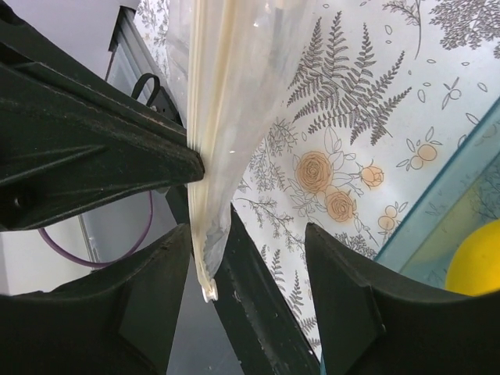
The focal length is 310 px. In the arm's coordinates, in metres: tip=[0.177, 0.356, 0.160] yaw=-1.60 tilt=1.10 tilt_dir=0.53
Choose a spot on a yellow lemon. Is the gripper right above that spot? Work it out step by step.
Yellow lemon: pixel (473, 275)
Where the gripper would land: (377, 212)
Gap right in the image ≈ 0.074 m
Gap up in the image ≈ -0.026 m
Image right, in the arm's axes = (cos(yaw), sin(yaw)) = (cos(-1.60), sin(-1.60)) = (-0.029, -1.000)
Image up, in the arm's axes = (-sin(yaw), cos(yaw)) = (1.000, -0.029)
Move = gap right * image right + gap up * image up = 0.074 * (-0.029, -1.000) + (-0.026) * (1.000, -0.029) = (-0.028, -0.073) m
New position = tip + move = (0.177, 0.356) + (-0.028, -0.073) = (0.149, 0.283) m
Length of the move = sqrt((-0.028)^2 + (-0.073)^2) = 0.078 m
Lined up (within 0.02 m)? 0.078 >= 0.02, so no
